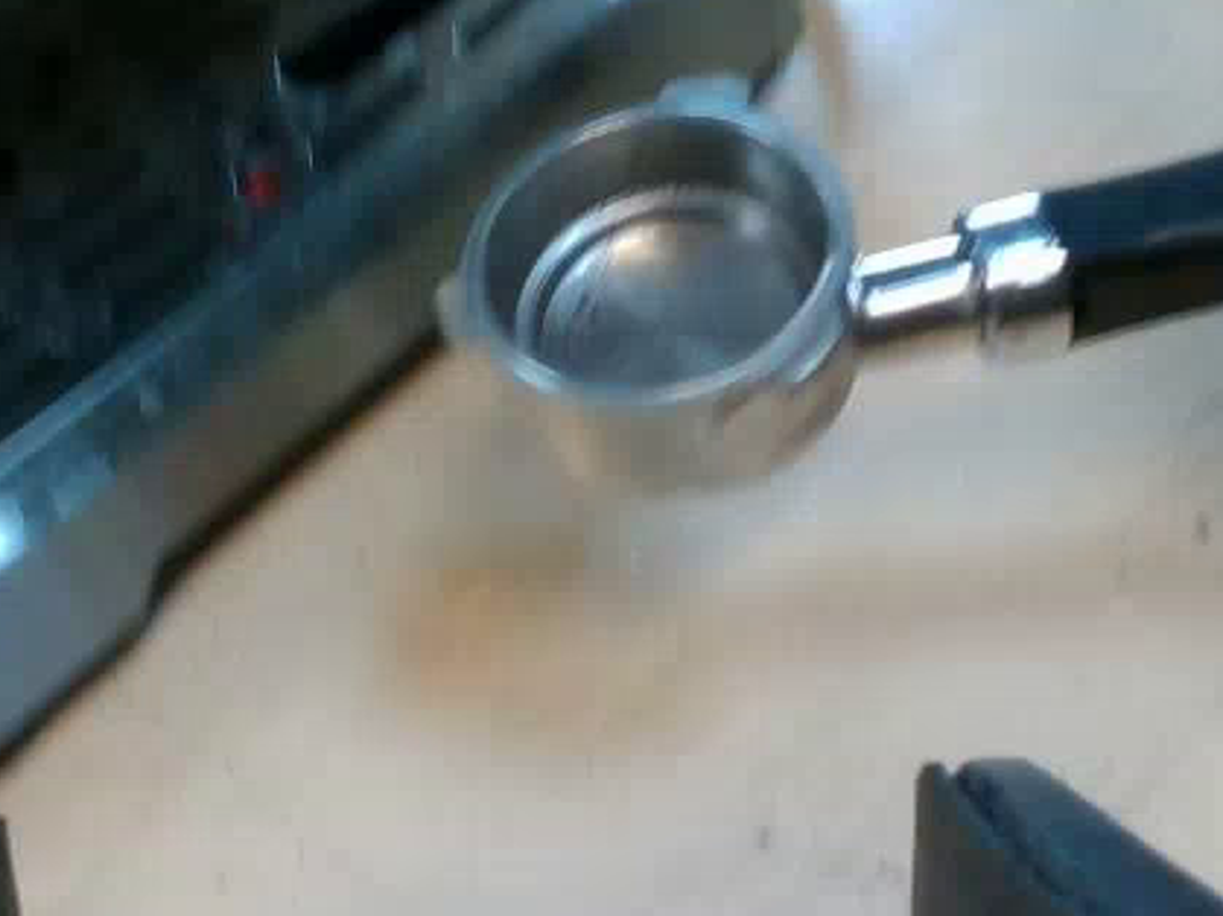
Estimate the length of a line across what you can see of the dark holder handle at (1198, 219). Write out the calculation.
Actual size ≈ 2.3 cm
Opposite edges: (1184, 162), (1220, 304)
Apparent size = sqrt((1220 - 1184)^2 + (304 - 162)^2) = 146 px
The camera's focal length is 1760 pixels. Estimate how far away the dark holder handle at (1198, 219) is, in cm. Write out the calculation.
Distance = focal length * actual size / apparent size = 1760 * 2.3 / 146 = 27.7 cm
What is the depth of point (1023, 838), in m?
0.10
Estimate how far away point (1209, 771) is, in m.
0.35
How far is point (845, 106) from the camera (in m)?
0.47
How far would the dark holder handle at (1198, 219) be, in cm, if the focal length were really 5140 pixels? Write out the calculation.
Distance = focal length * actual size / apparent size = 5140 * 2.3 / 146 = 81.0 cm
